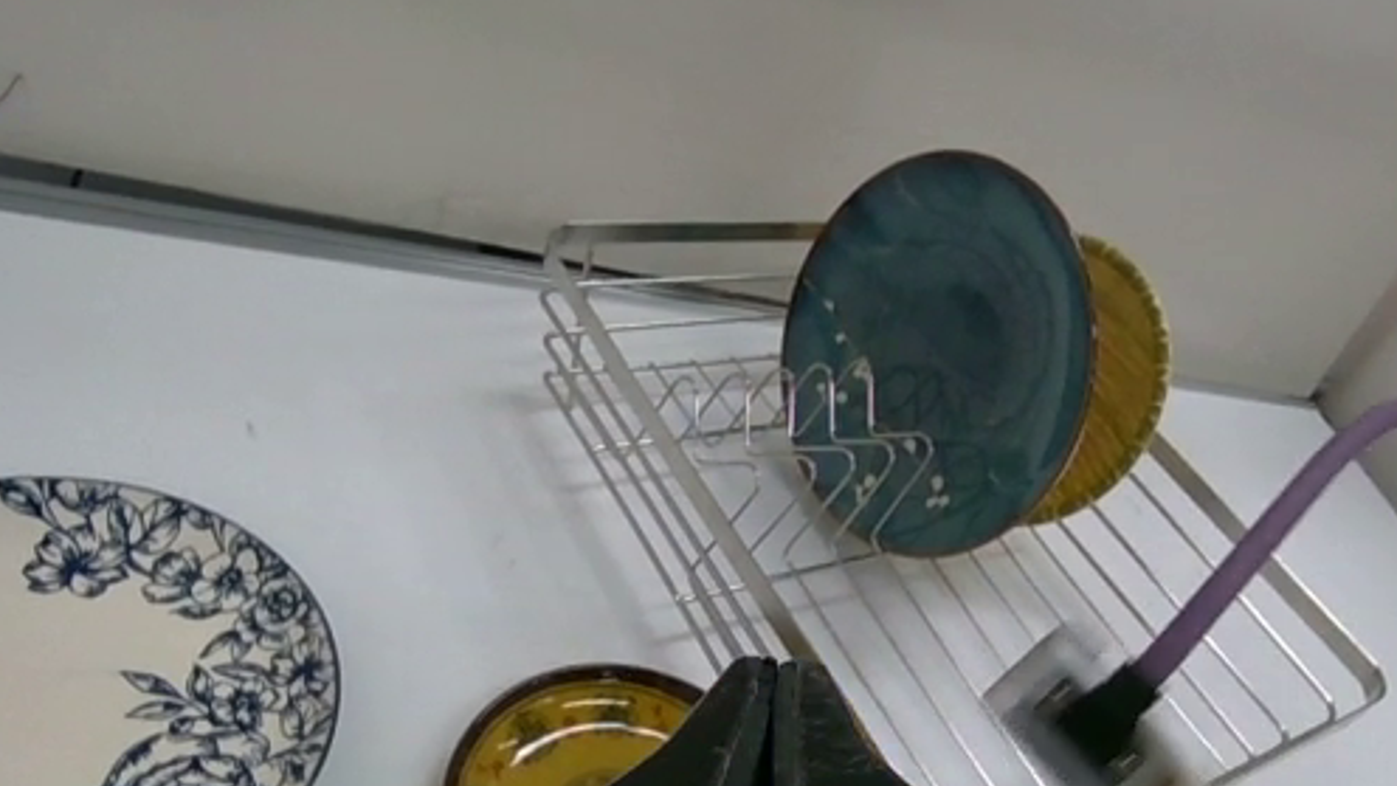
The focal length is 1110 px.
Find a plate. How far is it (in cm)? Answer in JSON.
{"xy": [936, 328], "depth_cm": 56.7}
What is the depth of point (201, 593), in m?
0.46
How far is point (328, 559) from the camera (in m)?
0.51
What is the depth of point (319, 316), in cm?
61.7
